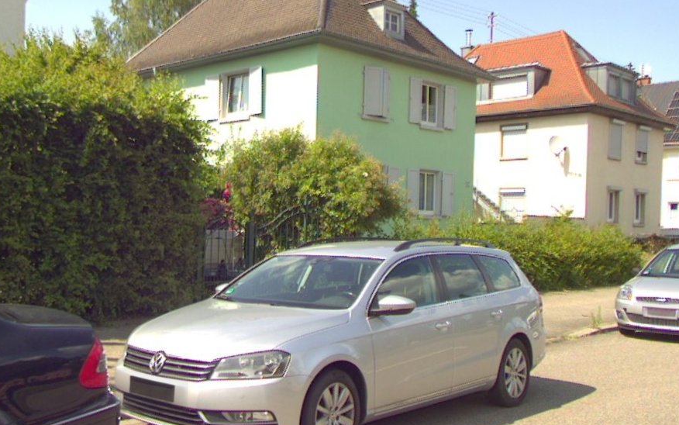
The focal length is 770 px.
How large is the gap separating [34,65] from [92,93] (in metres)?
0.89

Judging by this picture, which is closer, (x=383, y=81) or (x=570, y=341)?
(x=570, y=341)

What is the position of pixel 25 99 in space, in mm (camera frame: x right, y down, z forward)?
(-4043, -1423, 9432)

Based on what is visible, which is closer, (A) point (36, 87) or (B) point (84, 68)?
(A) point (36, 87)

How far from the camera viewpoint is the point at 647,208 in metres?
42.9

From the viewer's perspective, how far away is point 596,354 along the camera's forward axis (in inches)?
430

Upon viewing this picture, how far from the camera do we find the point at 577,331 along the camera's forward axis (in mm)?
13092

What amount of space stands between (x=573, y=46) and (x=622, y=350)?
3240 cm

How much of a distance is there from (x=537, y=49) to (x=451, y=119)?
16398 millimetres

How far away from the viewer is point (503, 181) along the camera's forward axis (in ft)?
132

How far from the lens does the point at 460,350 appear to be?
6.61 meters

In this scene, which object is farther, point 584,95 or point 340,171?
point 584,95

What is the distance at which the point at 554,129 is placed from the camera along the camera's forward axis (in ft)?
127

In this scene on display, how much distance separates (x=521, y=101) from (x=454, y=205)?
500 inches

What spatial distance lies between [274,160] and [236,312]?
33.3 ft

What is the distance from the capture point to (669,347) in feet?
38.5

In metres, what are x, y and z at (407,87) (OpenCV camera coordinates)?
(2.08, -3.95, 26.59)

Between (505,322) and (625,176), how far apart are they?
35.4 metres

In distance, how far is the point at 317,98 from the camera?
23116mm

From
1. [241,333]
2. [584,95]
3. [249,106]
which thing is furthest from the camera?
[584,95]

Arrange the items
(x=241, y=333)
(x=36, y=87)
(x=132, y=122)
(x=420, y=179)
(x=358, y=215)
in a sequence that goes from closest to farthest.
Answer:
(x=241, y=333), (x=36, y=87), (x=132, y=122), (x=358, y=215), (x=420, y=179)

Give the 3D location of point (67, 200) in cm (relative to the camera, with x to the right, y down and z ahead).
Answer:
(-373, -17, 1012)

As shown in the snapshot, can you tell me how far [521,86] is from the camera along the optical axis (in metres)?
40.9
